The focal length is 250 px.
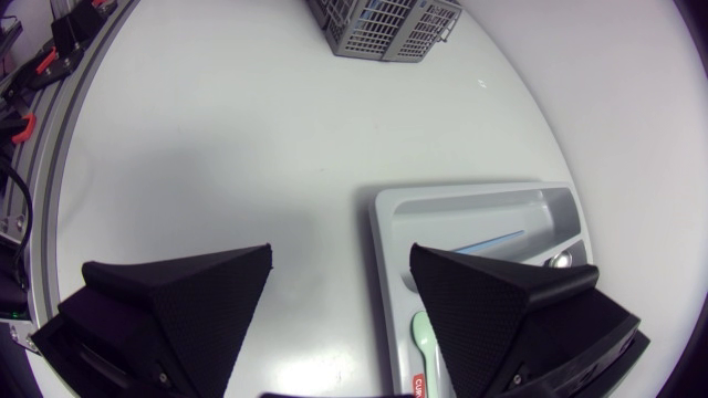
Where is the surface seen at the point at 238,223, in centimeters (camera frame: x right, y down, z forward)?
(-8.0, 2.8, 17.7)

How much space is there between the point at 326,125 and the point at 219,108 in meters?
0.10

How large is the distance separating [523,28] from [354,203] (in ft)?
2.38

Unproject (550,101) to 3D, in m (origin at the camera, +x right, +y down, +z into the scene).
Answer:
(0.537, -0.222, 0.461)

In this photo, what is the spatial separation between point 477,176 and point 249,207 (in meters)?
0.26

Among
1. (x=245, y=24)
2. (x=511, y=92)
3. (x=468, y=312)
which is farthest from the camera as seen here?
(x=511, y=92)

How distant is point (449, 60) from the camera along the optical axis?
1.261 feet

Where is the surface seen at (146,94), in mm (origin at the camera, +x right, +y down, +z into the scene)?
(-203, -95, 187)

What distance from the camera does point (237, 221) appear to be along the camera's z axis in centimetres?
17.8

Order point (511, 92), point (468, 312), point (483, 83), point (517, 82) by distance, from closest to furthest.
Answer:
point (468, 312)
point (483, 83)
point (511, 92)
point (517, 82)

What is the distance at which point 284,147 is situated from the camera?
214mm

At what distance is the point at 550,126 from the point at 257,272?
0.71 meters

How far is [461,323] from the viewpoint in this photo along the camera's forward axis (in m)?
0.07

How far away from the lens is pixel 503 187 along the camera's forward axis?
22.0 centimetres

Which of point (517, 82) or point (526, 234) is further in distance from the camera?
point (517, 82)

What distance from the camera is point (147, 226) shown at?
0.15m

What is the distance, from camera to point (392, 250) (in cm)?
17.4

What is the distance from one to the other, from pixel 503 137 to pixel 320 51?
31.0cm

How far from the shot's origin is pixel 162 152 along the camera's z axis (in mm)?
175

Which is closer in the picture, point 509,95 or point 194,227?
point 194,227

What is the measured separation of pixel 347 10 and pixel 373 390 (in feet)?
1.18

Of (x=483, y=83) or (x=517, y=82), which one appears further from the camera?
(x=517, y=82)

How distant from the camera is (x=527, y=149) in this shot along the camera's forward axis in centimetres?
36.3
